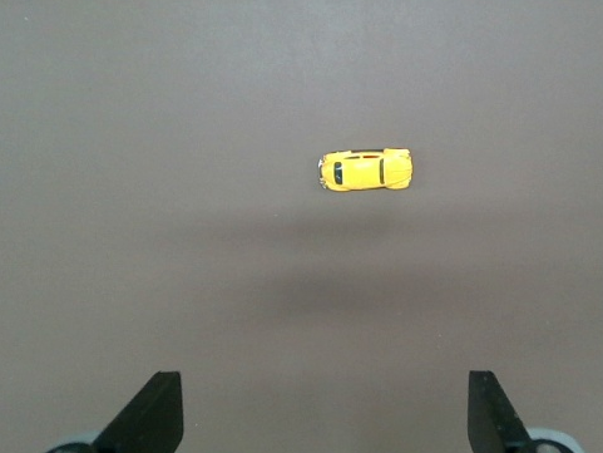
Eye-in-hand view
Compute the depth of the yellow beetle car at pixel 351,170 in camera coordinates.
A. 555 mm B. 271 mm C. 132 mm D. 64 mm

A.

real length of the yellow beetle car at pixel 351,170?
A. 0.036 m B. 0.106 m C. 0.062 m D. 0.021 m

B.

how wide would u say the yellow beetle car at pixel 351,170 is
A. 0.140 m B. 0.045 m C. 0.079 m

B.

